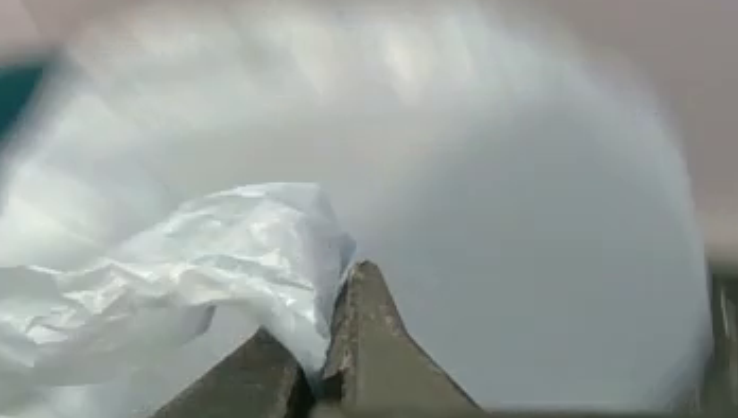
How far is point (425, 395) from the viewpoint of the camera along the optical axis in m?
0.089

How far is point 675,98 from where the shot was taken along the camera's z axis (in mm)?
680

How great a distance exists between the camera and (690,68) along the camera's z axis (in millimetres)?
657

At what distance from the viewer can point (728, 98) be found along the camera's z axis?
65.9cm

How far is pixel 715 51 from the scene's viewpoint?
25.18 inches

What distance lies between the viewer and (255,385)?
9.2 centimetres

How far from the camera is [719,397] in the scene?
1.961 feet
